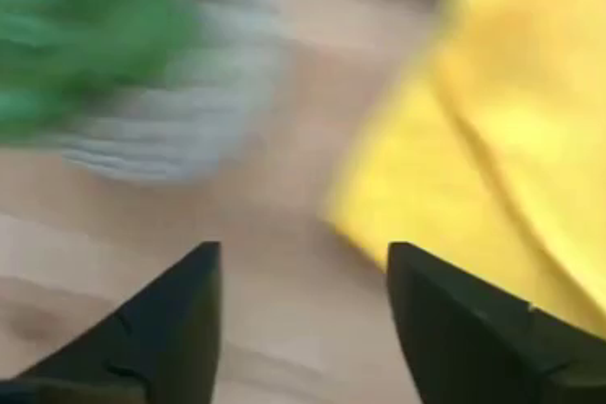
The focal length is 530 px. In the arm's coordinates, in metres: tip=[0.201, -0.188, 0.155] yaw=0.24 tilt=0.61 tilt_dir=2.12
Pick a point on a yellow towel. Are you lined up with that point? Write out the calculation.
Yellow towel: at (551, 153)
Where the gripper would land if lowered straight down: (358, 280)
Offset right in the image ≈ 0.093 m
Offset up in the image ≈ 0.057 m
Image right, in the arm's axes = (cos(yaw), sin(yaw)) = (cos(0.24), sin(0.24)) = (0.971, 0.238)
Image up, in the arm's axes = (-sin(yaw), cos(yaw)) = (-0.238, 0.971)
Move = offset right × image right + offset up × image up = 0.093 × (0.971, 0.238) + 0.057 × (-0.238, 0.971) = (0.077, 0.077) m
Goal = tip + move = (0.201, -0.188) + (0.077, 0.077) = (0.278, -0.111) m
Distance to move = √(0.077² + 0.077²) = 0.109 m
Lined up (within 0.02 m)? 0.109 ≥ 0.02, so no
